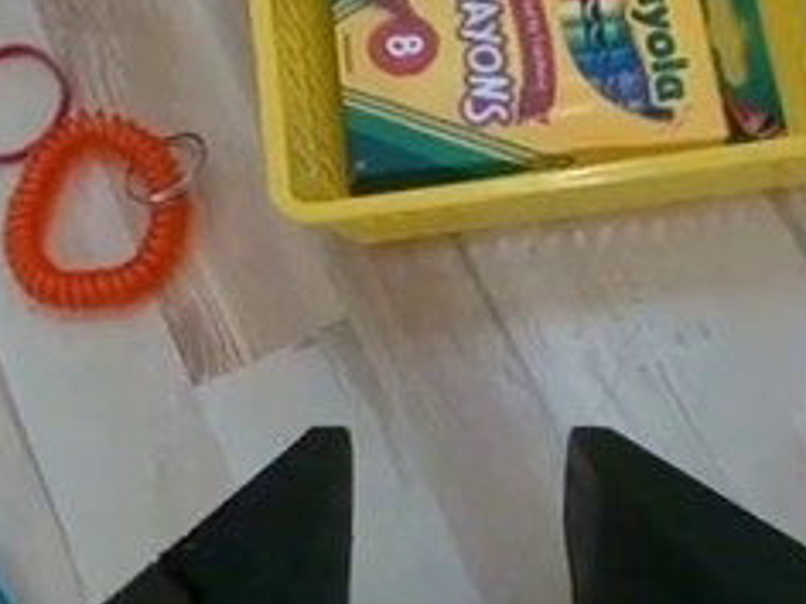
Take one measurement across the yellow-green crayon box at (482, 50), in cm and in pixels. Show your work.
Real size ≈ 9.5 cm
Opposite edges: (344, 69), (702, 21)
Size in pixels = √((702 - 344)² + (69 - 21)²) = 361 px
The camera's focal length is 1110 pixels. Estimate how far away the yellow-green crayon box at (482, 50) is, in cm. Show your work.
Distance from the camera = focal length · real size / size in pixels = 1110 · 9.5 / 361 = 29.2 cm
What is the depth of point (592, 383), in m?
0.279
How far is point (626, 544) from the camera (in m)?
0.086
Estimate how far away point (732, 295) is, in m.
0.283
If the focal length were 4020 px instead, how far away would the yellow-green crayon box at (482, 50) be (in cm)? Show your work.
Distance from the camera = focal length · real size / size in pixels = 4020 · 9.5 / 361 = 105.8 cm
